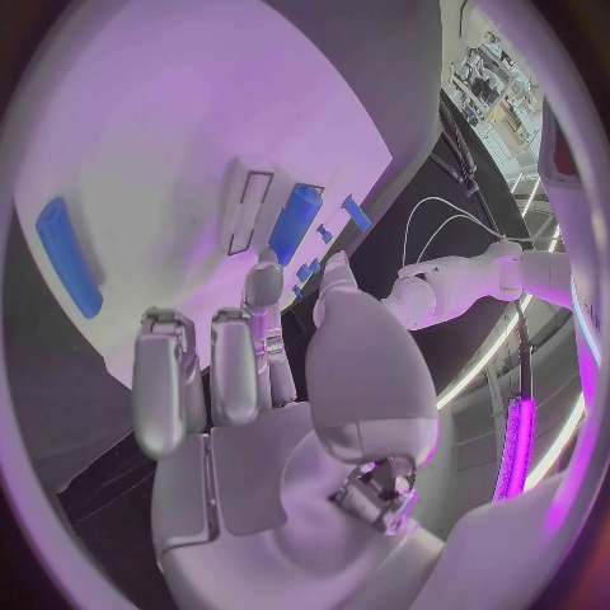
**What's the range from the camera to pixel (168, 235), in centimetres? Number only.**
7.9

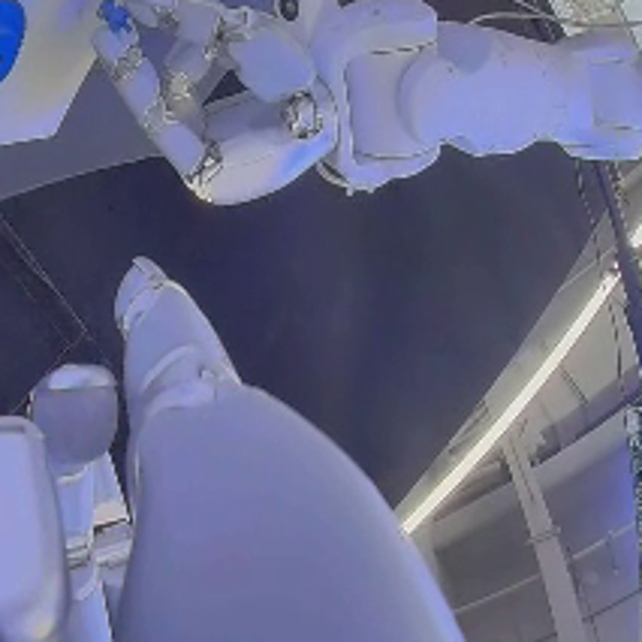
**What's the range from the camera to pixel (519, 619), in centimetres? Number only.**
238.9

